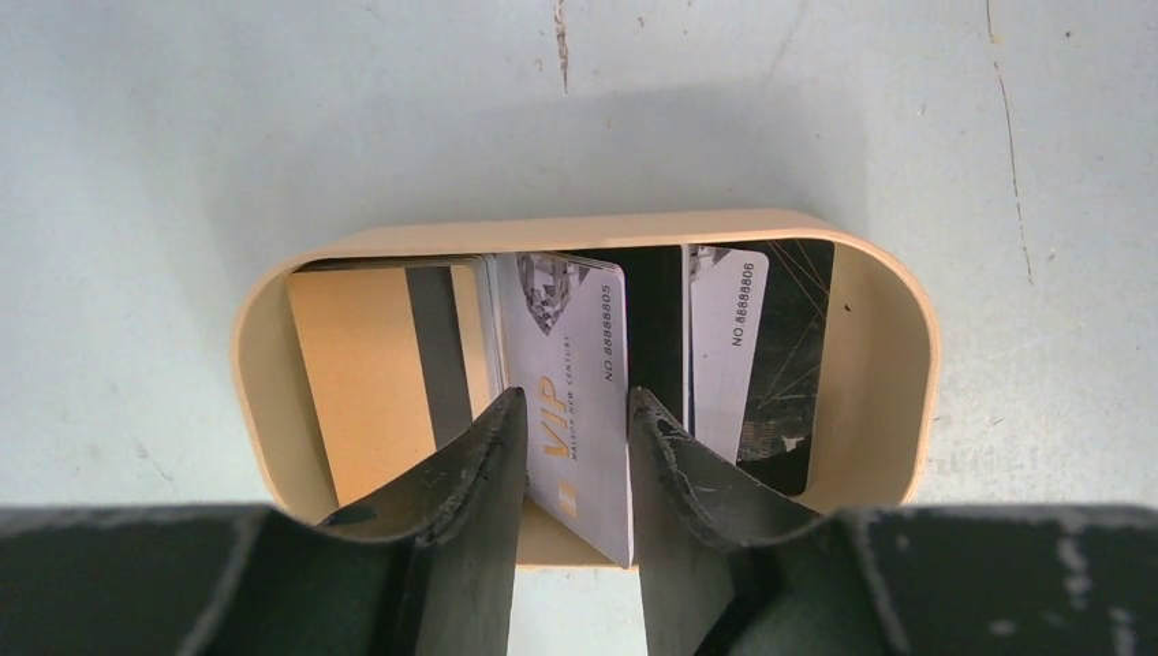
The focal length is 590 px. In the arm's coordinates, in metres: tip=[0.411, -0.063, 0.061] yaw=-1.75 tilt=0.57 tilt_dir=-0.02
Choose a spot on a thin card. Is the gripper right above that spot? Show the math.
Thin card: pixel (560, 290)
Going straight down, the gripper lands at: (577, 392)
Gap right in the picture ≈ -0.005 m
Gap up in the picture ≈ 0.027 m
Picture right, in the arm's axes = (cos(yaw), sin(yaw)) = (cos(-1.75), sin(-1.75)) = (-0.178, -0.984)
Picture up, in the arm's axes = (-sin(yaw), cos(yaw)) = (0.984, -0.178)
Move = gap right × picture right + gap up × picture up = -0.005 × (-0.178, -0.984) + 0.027 × (0.984, -0.178) = (0.027, 0.000) m
New position = tip + move = (0.411, -0.063) + (0.027, 0.000) = (0.438, -0.063) m
Distance to move = √(0.027² + 0.000²) = 0.027 m
Lined up (within 0.02 m)? 0.027 ≥ 0.02, so no
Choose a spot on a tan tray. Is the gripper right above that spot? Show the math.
Tan tray: pixel (882, 338)
Going straight down, the gripper lands at: (577, 392)
Gap right in the picture ≈ 0.085 m
Gap up in the picture ≈ 0.008 m
Picture right, in the arm's axes = (cos(yaw), sin(yaw)) = (cos(-1.75), sin(-1.75)) = (-0.178, -0.984)
Picture up, in the arm's axes = (-sin(yaw), cos(yaw)) = (0.984, -0.178)
Move = gap right × picture right + gap up × picture up = 0.085 × (-0.178, -0.984) + 0.008 × (0.984, -0.178) = (-0.007, -0.085) m
New position = tip + move = (0.411, -0.063) + (-0.007, -0.085) = (0.404, -0.148) m
Distance to move = √((-0.007)² + (-0.085)²) = 0.085 m
Lined up (within 0.02 m)? 0.085 ≥ 0.02, so no
